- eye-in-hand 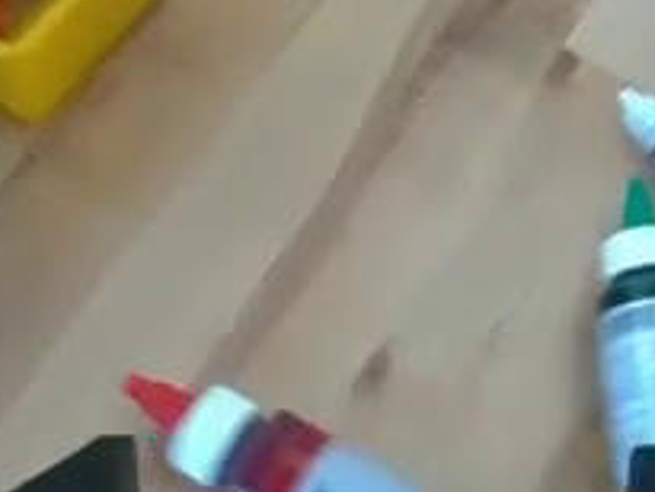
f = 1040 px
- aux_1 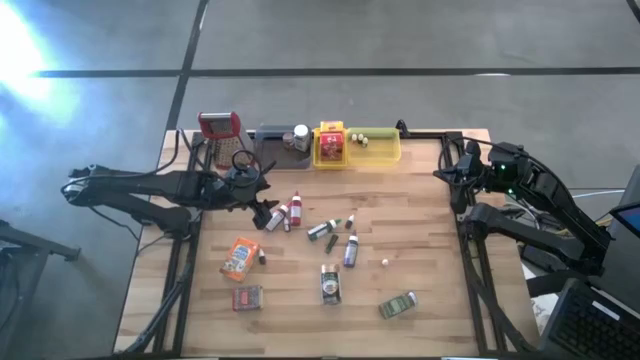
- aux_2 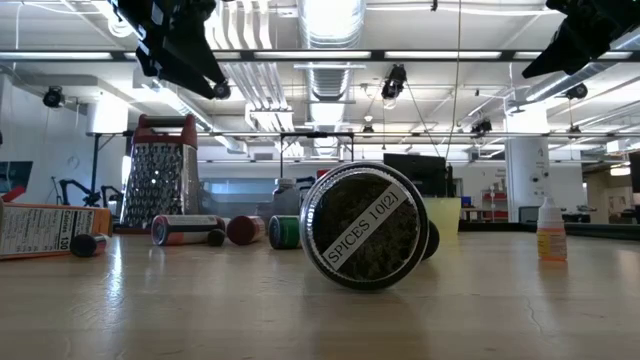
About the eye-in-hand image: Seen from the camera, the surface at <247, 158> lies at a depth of 37 centimeters.
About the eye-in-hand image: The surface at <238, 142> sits 37 centimeters from the camera.
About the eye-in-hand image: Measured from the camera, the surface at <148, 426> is 31 centimeters away.
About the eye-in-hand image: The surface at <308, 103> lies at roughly 38 centimeters from the camera.
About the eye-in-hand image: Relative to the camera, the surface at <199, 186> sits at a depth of 36 centimeters.
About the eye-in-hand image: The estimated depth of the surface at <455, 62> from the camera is 39 centimeters.
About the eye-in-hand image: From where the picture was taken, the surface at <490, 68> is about 39 centimeters away.
